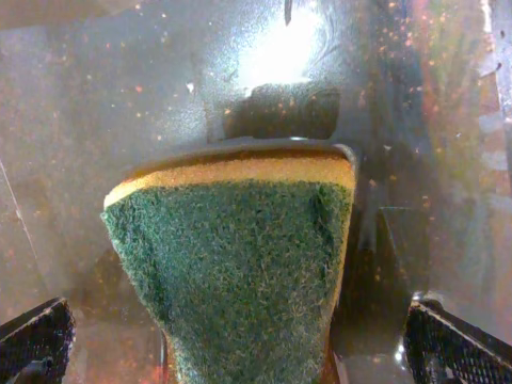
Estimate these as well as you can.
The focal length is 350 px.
Question: How far must the end effector travel sideways and vertically to aim directly at the green-and-yellow sponge? A rough figure will do.
Answer: left by 0.00 metres; up by 0.03 metres

Question: The green-and-yellow sponge — depth? A rough figure will do.
Answer: 0.08 metres

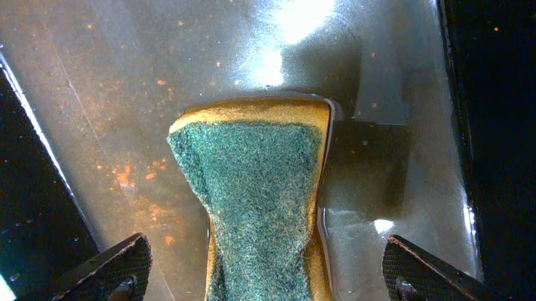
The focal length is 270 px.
Question: How far must the end effector travel sideways and vertically to aim directly at the green-topped sponge at (260, 184)? A rough figure will do.
Answer: left by 0.00 metres; up by 0.02 metres

Question: The green-topped sponge at (260, 184) — depth? A rough figure will do.
Answer: 0.09 metres

